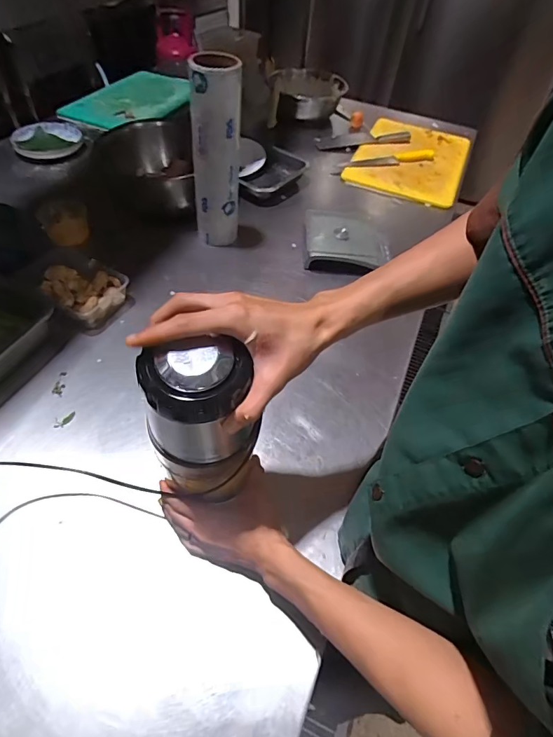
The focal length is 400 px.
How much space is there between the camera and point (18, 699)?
376 mm

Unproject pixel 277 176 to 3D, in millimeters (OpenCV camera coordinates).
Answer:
(1, -524, 1136)

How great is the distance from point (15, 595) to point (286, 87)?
57.41 inches

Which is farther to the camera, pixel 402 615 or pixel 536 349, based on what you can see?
pixel 402 615

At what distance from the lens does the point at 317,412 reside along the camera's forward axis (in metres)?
0.639

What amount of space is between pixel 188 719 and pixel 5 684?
0.193 meters

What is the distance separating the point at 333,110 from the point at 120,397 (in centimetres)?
121.5

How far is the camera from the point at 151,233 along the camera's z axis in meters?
0.877

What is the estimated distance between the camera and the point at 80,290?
73.0cm

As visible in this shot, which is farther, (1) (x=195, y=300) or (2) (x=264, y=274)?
(2) (x=264, y=274)

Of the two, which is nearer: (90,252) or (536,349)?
(536,349)

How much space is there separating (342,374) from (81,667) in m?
0.533

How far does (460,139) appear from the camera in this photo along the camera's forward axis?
134.4 centimetres

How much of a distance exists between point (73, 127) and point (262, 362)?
1.192m

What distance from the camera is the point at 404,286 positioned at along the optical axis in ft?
1.186

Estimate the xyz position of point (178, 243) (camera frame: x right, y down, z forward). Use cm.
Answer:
(-21.5, -26.8, 88.0)

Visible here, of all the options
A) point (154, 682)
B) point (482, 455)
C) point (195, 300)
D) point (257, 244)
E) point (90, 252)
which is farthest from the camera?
point (257, 244)

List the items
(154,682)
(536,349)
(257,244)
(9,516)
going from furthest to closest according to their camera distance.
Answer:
(257,244)
(9,516)
(154,682)
(536,349)

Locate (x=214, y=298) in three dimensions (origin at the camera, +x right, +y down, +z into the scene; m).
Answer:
(-0.054, -0.060, 0.347)

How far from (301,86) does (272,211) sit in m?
0.626

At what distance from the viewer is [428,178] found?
1163 millimetres

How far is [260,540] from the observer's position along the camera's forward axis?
17.02 inches

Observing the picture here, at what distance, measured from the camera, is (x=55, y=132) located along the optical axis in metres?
1.121
